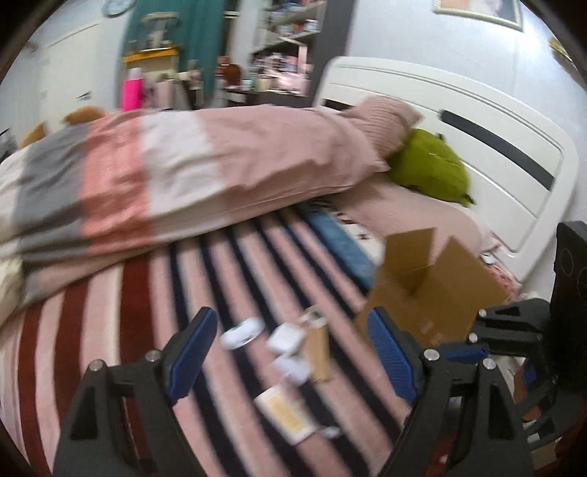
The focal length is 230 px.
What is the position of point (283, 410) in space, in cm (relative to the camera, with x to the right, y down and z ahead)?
(-1.2, 20.9, 23.6)

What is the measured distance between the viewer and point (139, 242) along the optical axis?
37.5 cm

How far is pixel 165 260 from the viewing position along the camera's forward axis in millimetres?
409

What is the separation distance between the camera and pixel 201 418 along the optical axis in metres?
0.21

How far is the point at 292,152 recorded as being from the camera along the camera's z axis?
1.643 feet

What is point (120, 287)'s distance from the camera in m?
0.33

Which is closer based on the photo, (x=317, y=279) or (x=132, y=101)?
(x=317, y=279)

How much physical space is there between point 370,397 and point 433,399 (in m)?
0.28

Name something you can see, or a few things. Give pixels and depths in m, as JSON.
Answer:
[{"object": "gold flat bar", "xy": [318, 352], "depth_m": 0.304}, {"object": "white oval two-cup case", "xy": [242, 332], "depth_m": 0.314}, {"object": "white rounded earbud-style case", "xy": [286, 339], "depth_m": 0.312}, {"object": "yellow label", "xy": [284, 412], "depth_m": 0.233}]

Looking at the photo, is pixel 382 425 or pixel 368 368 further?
pixel 368 368

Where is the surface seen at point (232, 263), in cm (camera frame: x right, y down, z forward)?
(-12.1, 3.0, 44.0)

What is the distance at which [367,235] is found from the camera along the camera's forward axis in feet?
1.88

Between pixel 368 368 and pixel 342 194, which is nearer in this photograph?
pixel 368 368

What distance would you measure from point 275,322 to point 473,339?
29.0 centimetres

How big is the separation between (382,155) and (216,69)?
2.46 metres

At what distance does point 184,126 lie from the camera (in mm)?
452

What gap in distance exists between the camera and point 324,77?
1159 millimetres

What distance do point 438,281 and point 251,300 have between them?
1.089 feet
